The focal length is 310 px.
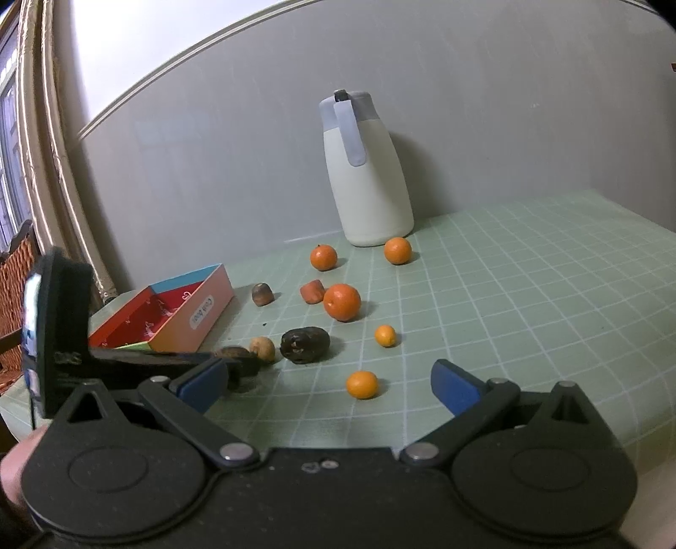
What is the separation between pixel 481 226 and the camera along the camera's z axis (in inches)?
18.79

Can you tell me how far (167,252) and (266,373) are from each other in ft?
2.137

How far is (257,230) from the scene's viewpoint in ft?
2.295

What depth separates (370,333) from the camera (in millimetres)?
298

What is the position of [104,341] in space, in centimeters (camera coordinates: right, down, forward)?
(-34.2, 8.0, 38.1)

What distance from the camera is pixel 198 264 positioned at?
77.0 centimetres

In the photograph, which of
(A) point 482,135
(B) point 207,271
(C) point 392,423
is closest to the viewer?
(C) point 392,423

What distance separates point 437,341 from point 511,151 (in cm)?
49.9

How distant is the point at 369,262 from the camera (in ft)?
1.528

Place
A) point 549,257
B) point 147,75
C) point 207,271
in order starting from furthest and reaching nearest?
1. point 147,75
2. point 207,271
3. point 549,257

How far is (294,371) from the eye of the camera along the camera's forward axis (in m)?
0.275

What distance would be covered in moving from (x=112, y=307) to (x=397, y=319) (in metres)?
0.740

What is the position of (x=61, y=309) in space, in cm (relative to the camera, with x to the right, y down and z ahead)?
(-14.9, 1.2, 12.6)

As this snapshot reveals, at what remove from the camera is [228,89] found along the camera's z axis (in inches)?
22.44

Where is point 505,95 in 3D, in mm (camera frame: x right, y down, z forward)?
(350, -385, 472)

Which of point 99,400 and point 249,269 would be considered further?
point 249,269

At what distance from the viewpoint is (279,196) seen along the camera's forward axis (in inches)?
25.91

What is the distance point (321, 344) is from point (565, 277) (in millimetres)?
263

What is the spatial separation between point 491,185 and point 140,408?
0.663 metres

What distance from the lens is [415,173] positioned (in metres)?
0.583

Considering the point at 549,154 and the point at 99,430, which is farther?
the point at 549,154

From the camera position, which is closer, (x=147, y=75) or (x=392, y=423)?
(x=392, y=423)

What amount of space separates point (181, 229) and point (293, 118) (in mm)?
398
